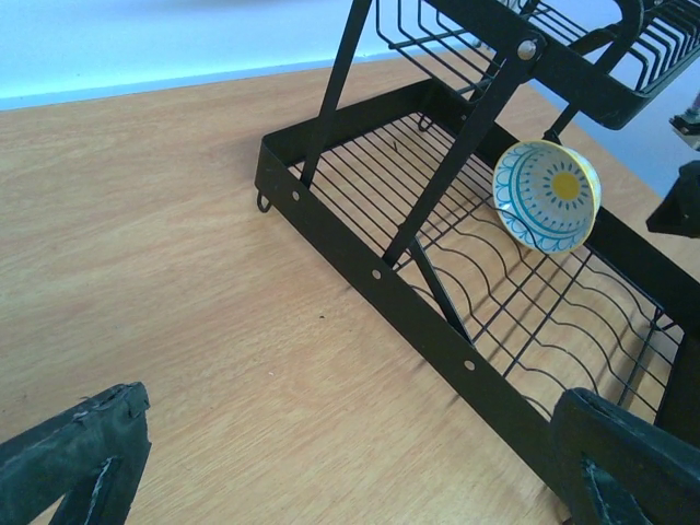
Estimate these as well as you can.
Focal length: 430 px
> How far should the end effector advance along its axis to be level with the white bowl located at column 548, row 190 in mm?
378
> Please report the left/right offset of the white bowl located at column 548, row 190 from the gripper. (in mm)
211 right
> How far apart are the fingertips and the dish rack located at column 380, row 179 in mm?
412
